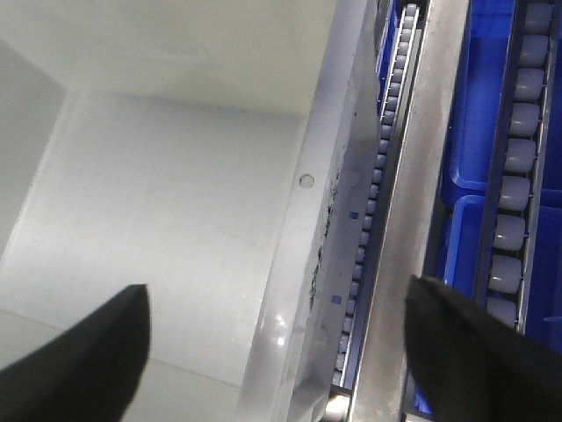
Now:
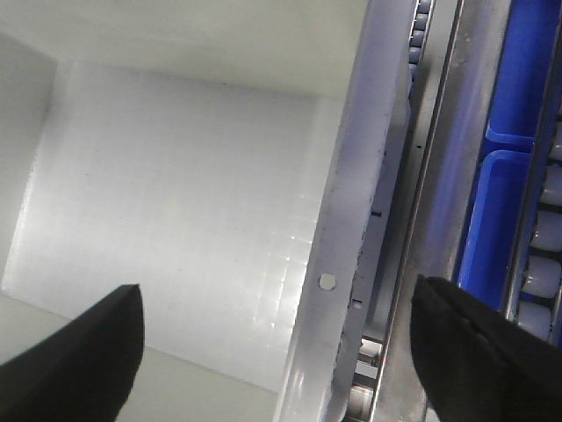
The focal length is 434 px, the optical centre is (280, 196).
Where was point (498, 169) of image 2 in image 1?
[468, 212]
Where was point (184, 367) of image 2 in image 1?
[167, 369]
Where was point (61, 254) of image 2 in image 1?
[51, 263]
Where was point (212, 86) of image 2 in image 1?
[207, 110]
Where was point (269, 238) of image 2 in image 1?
[254, 242]
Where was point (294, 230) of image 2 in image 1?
[278, 234]
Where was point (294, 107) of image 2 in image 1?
[280, 127]
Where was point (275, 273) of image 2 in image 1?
[259, 275]
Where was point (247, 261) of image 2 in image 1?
[233, 264]
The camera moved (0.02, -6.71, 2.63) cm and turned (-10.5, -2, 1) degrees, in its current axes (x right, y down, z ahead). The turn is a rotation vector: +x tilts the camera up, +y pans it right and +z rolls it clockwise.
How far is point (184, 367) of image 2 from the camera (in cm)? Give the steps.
In image 1: (167, 369)
Lens distortion: small
Corrected for the turn = (167, 369) rotated by (10.5, 2, -1) degrees = (191, 283)
Disparity in y = 283 - 367 = -84 px
Pixels from centre = 283 - 196 = 87 px
Depth = (focal length * move down - pixels from centre * move ahead) / disparity = (434 * (-6.71) - 87 * 2.63) / (-84) = (-2912.14 - 228.81) / (-84) = -3140.95 / (-84) = 37.4 cm
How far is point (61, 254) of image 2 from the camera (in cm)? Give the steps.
In image 1: (51, 263)
Lens distortion: small
Corrected for the turn = (51, 263) rotated by (10.5, 2, -1) degrees = (73, 186)
Disparity in y = 186 - 254 = -68 px
Pixels from centre = 186 - 196 = -10 px
Depth = (focal length * move down - pixels from centre * move ahead) / disparity = (434 * (-6.71) - (-10) * 2.63) / (-68) = (-2912.14 - (-26.3)) / (-68) = -2885.84 / (-68) = 42.4 cm
